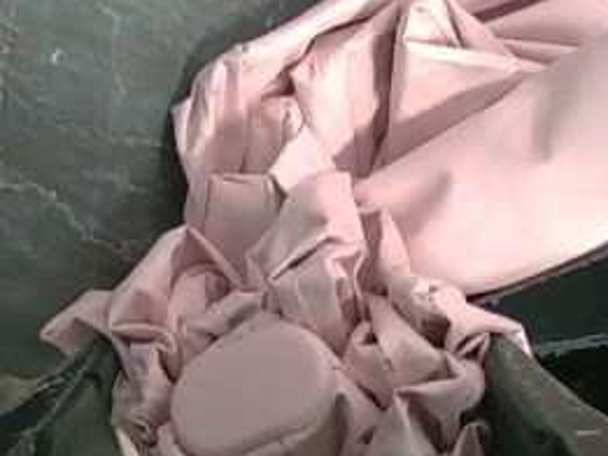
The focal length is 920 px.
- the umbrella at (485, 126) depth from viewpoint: 6.1 in
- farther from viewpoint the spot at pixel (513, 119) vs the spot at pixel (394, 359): the spot at pixel (513, 119)
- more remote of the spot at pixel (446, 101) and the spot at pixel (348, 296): the spot at pixel (446, 101)
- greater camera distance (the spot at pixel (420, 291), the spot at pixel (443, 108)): the spot at pixel (443, 108)
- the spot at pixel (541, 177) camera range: 6.0 in
